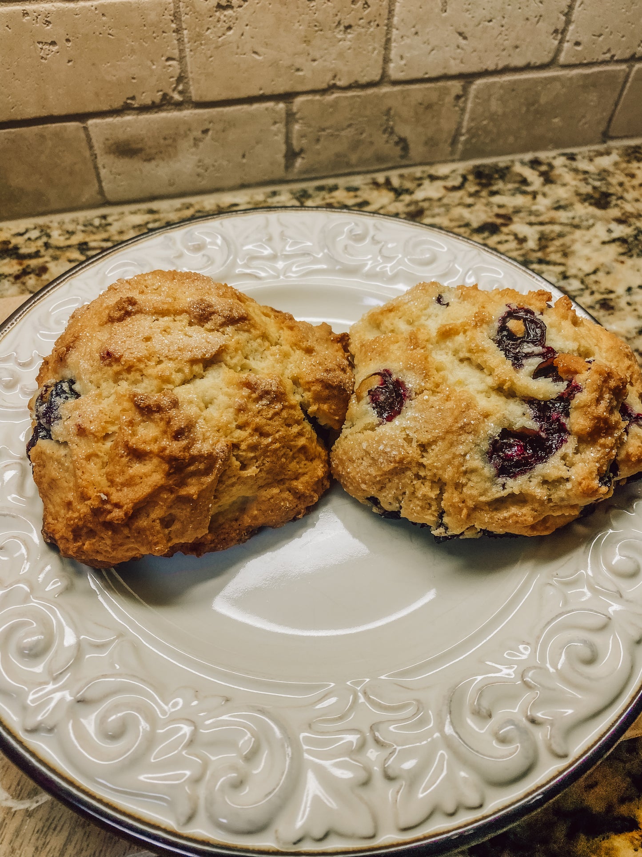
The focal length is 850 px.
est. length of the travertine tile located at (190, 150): 14.9 cm
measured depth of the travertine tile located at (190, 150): 67.8 cm
